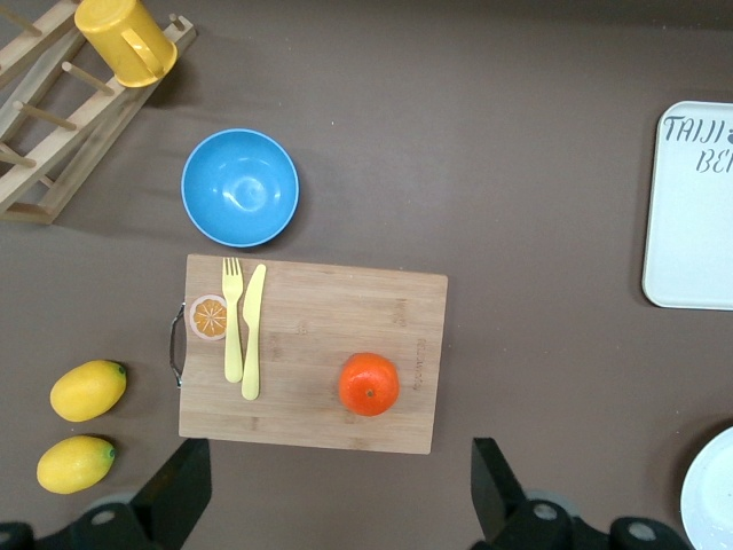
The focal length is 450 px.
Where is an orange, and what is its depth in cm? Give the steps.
Location: (369, 384)
Edges: (368, 353), (368, 416)
Size in the image = 416 - 353 = 63 px
True size ≈ 7.3 cm
Distance = focal length · true size / size in the image = 450 · 7.3 / 63 = 52.1 cm
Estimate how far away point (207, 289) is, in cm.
55.3
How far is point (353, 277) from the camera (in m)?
0.559
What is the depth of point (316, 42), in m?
0.548
